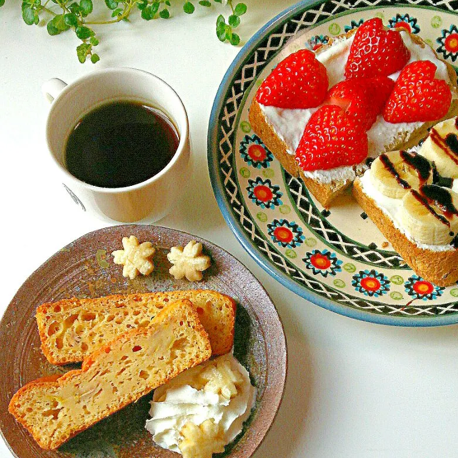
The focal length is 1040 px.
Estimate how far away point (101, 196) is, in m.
0.546
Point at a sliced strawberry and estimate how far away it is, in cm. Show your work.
Position in the image: (331, 141)
Edge pixels: (295, 155), (363, 127)
Size in pixels = sqrt((363 - 295)**2 + (155 - 127)**2) = 74 px
True size ~ 4.1 cm
Depth = focal length * true size / size in pixels = 1040 * 4.1 / 74 = 57.6 cm
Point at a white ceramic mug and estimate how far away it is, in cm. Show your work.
Position in the image: (94, 96)
Edge pixels: (83, 77), (159, 219)
Size in pixels = sqrt((159 - 83)**2 + (219 - 77)**2) = 161 px
True size ~ 8.7 cm
Depth = focal length * true size / size in pixels = 1040 * 8.7 / 161 = 56.2 cm
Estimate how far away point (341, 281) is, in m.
0.581
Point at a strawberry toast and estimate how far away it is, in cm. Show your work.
Position in the image: (351, 104)
Edge pixels: (265, 143), (444, 63)
Size in pixels = sqrt((444 - 265)**2 + (143 - 63)**2) = 196 px
True size ~ 11.4 cm
Depth = focal length * true size / size in pixels = 1040 * 11.4 / 196 = 60.5 cm
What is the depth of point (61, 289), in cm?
57.0
